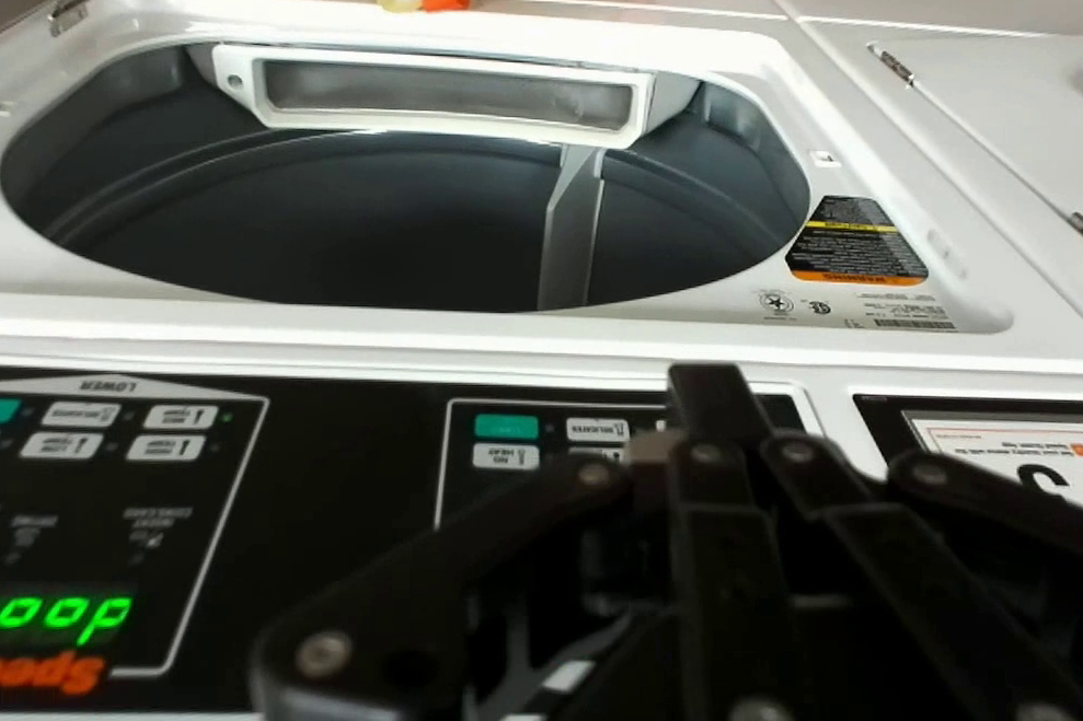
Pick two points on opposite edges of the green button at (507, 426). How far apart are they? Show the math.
Physical size: about 2.4 cm
Edge pixels: (474, 425), (538, 428)
Apparent size = sqrt((538 - 474)^2 + (428 - 425)^2) = 64 px
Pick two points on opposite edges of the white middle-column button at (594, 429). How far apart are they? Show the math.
Physical size: about 2.4 cm
Edge pixels: (566, 429), (628, 431)
Apparent size = sqrt((628 - 566)^2 + (431 - 429)^2) = 62 px
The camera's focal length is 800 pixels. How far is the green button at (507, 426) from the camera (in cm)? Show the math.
Depth = focal length * physical size / apparent size = 800 * 2.4 / 64 = 30.0 cm
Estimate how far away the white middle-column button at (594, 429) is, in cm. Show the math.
Depth = focal length * physical size / apparent size = 800 * 2.4 / 62 = 31.0 cm
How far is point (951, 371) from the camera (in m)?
0.35
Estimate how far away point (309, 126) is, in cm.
78.4
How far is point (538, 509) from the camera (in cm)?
11.2
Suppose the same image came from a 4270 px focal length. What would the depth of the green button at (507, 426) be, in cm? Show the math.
Depth = focal length * physical size / apparent size = 4270 * 2.4 / 64 = 160.1 cm
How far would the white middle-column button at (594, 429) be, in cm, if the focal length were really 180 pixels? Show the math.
Depth = focal length * physical size / apparent size = 180 * 2.4 / 62 = 7.0 cm
